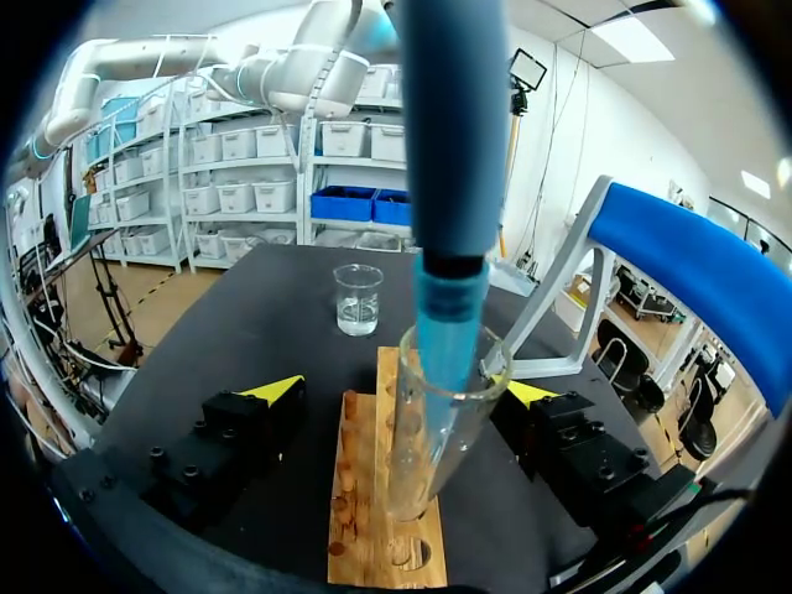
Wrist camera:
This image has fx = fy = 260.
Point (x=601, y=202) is twenty-four centimetres above the tabletop.
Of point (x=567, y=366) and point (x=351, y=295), point (x=351, y=295) is higher.
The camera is twenty-four centimetres above the tabletop.
